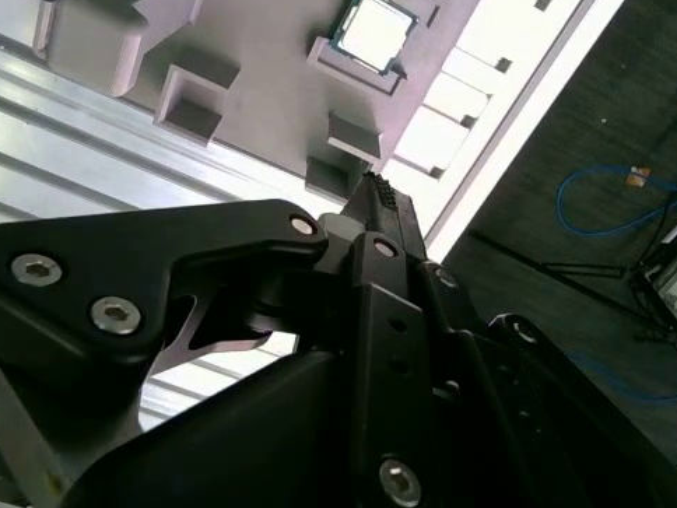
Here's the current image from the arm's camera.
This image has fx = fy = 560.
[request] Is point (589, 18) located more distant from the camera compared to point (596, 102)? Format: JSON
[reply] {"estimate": false}
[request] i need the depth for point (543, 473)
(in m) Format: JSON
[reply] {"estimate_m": 0.077}
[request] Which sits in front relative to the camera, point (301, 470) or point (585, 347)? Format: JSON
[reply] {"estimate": "point (301, 470)"}
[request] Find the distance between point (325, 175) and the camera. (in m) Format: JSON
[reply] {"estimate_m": 0.352}
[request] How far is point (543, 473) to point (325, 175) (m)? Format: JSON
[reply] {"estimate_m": 0.289}
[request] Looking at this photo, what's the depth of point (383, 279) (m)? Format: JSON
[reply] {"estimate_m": 0.113}
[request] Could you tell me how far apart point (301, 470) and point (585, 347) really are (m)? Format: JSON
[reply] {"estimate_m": 1.691}
